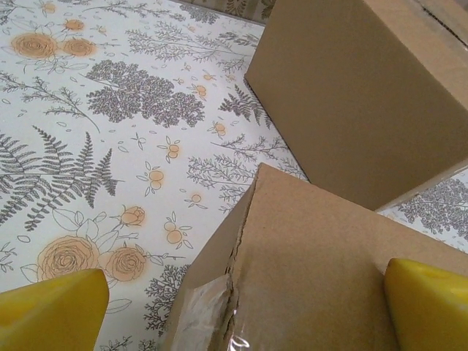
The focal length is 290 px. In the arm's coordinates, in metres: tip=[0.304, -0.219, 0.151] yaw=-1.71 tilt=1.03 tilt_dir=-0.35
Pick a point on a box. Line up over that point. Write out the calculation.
Box: at (287, 277)
Going straight down, the gripper lands at: (241, 280)
Error right in the picture ≈ 0.009 m
Error up in the picture ≈ -0.001 m
Picture right, in the arm's axes = (cos(yaw), sin(yaw)) = (cos(-1.71), sin(-1.71)) = (-0.139, -0.990)
Picture up, in the arm's axes = (-sin(yaw), cos(yaw)) = (0.990, -0.139)
Move = error right · picture right + error up · picture up = 0.009 · (-0.139, -0.990) + (-0.001) · (0.990, -0.139) = (-0.002, -0.009) m
Target = tip + move = (0.304, -0.219) + (-0.002, -0.009) = (0.302, -0.228) m
Distance to move = √((-0.002)² + (-0.009)²) = 0.009 m
Lined up before the move (within 0.02 m)? 0.009 < 0.02, so yes
